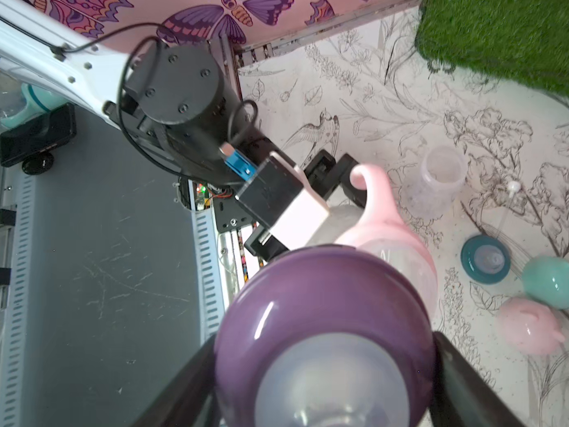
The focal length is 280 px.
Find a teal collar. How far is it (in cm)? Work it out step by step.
Position in the image: (486, 259)
Edge pixels: (471, 278), (499, 241)
Apparent size = sqrt((499 - 471)^2 + (278 - 241)^2) = 46 px
True size ≈ 6.5 cm
Depth = focal length * true size / apparent size = 280 * 6.5 / 46 = 39.6 cm
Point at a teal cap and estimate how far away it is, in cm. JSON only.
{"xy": [554, 283], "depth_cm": 37.2}
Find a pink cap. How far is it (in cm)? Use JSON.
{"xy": [528, 330], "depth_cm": 35.9}
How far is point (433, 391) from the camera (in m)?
0.080
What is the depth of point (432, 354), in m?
0.079
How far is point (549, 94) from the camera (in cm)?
48.5
